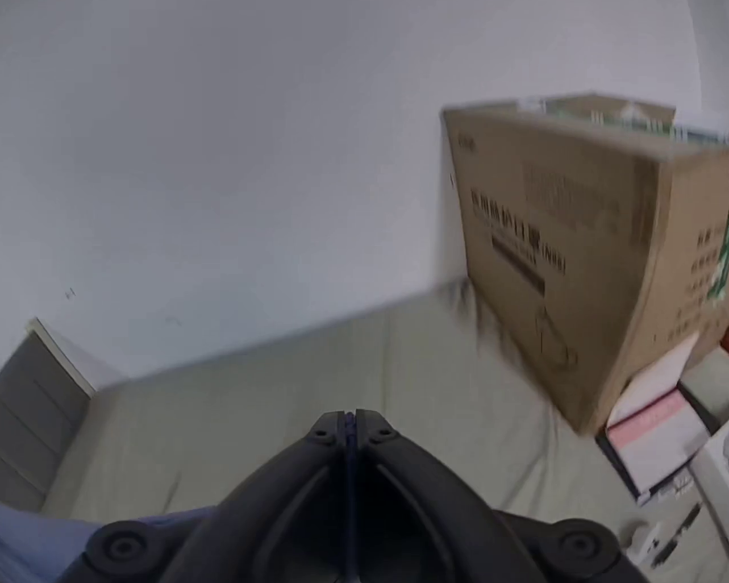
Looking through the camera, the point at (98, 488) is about 60.5 centimeters away.
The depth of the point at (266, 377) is 87.6 centimeters.
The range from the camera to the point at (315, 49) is 59.1 centimeters.
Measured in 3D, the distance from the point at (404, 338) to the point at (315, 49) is 76.1 centimeters.
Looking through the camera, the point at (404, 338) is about 86.8 centimeters away.
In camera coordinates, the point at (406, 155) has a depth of 75.9 centimeters.
